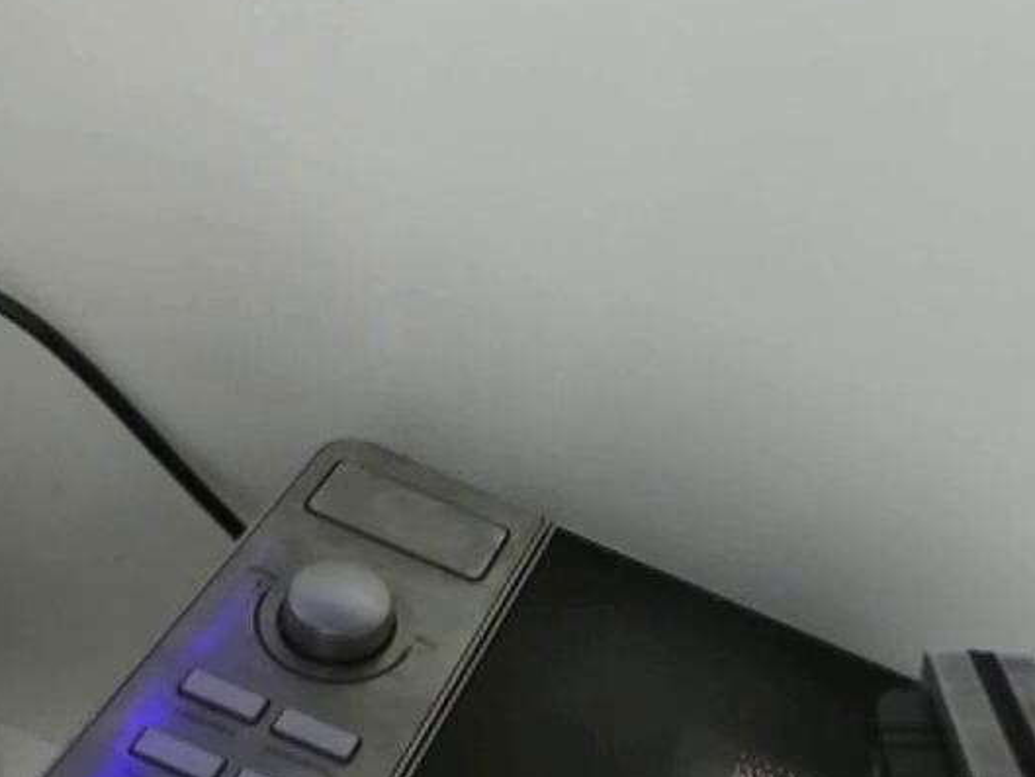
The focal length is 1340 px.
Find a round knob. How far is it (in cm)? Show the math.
Location: (335, 609)
Endpoints: (278, 611), (394, 611)
Span in pixels = 394 − 278 = 116 px
Actual span ≈ 3.1 cm
Distance from the camera = focal length × actual span ÷ span in pixels = 1340 × 3.1 ÷ 116 = 35.8 cm
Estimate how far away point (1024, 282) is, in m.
0.35
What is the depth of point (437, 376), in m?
0.43
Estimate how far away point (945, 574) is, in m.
0.43
